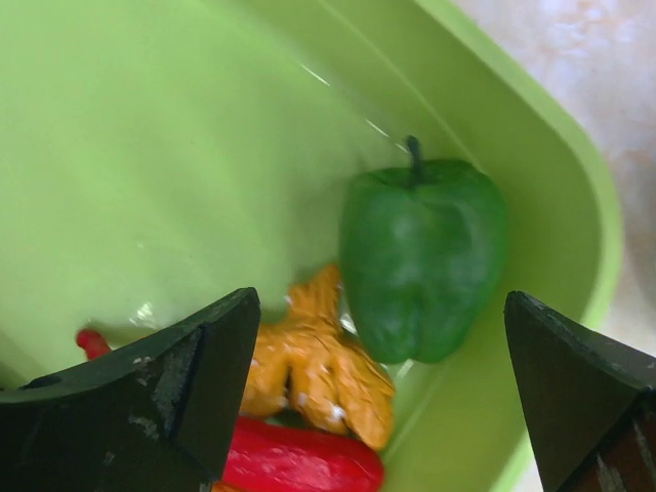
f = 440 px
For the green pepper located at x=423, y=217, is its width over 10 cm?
no
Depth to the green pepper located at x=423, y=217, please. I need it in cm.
Somewhere near 16.5 cm.
